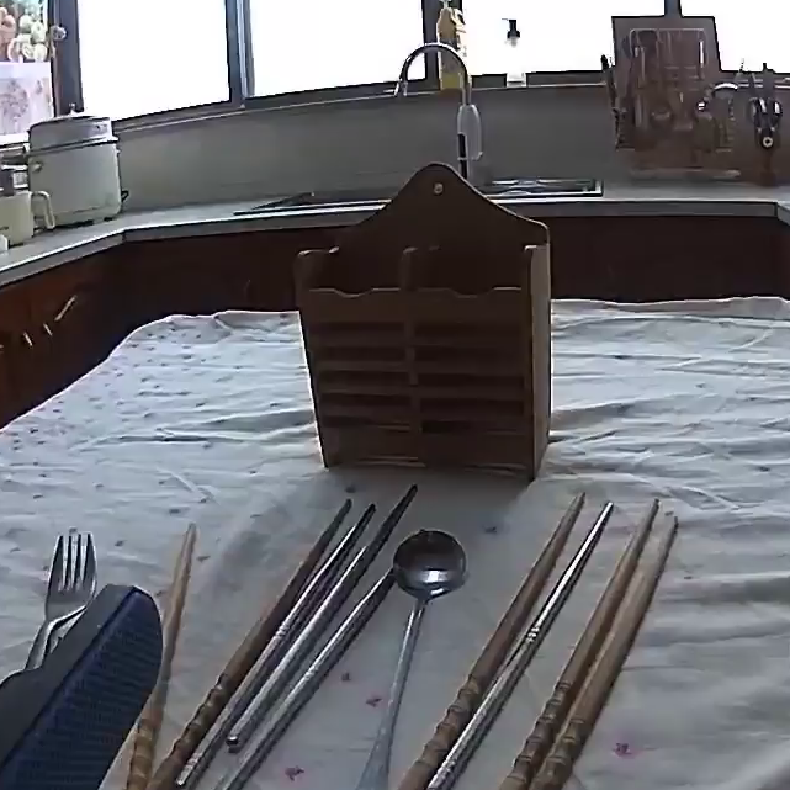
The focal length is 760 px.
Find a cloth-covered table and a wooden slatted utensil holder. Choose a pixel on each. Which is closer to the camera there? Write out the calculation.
Cloth-covered table: at (767, 414), depth ≈ 51.7 cm
Wooden slatted utensil holder: at (428, 346), depth ≈ 44.8 cm
Comparison: 44.8 < 51.7
Closer to the camera: wooden slatted utensil holder
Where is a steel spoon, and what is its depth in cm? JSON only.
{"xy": [429, 567], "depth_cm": 34.8}
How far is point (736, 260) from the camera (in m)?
1.423
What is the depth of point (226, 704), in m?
0.272
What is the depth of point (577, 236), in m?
1.460
